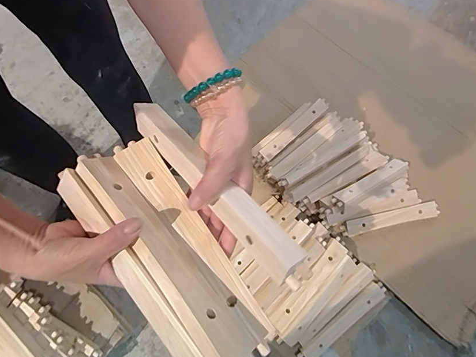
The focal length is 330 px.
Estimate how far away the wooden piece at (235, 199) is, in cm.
33.6
